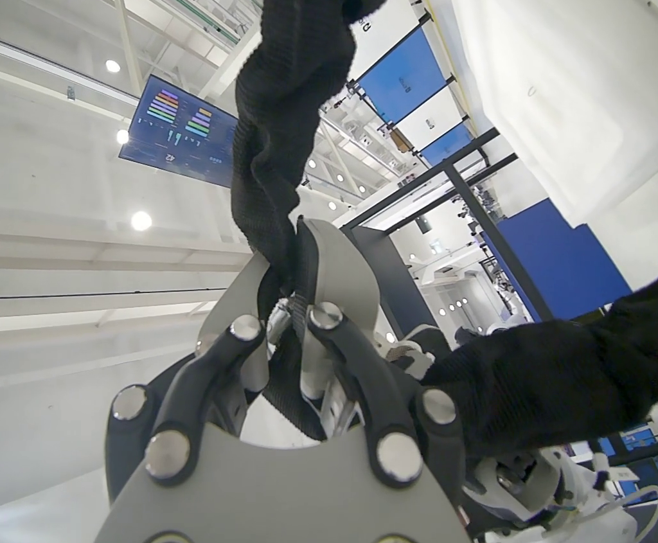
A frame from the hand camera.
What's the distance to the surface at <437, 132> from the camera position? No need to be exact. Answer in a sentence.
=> In this image, the depth of the surface at <437, 132> is roughly 16 ft.
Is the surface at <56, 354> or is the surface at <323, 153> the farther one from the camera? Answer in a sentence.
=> As for the surface at <56, 354> and the surface at <323, 153>, the farther away is the surface at <323, 153>.
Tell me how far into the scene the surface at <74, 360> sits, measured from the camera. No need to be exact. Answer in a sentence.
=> Along the camera's viewing axis, the surface at <74, 360> is 10 ft out.
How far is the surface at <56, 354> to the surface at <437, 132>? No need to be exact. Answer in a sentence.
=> The real-world distance between the surface at <56, 354> and the surface at <437, 132> is approximately 19 ft.
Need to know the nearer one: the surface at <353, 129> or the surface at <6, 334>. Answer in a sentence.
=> Of the surface at <353, 129> and the surface at <6, 334>, the lower depth value goes to the surface at <6, 334>.
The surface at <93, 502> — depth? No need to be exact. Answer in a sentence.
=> Along the camera's viewing axis, the surface at <93, 502> is 9 ft out.
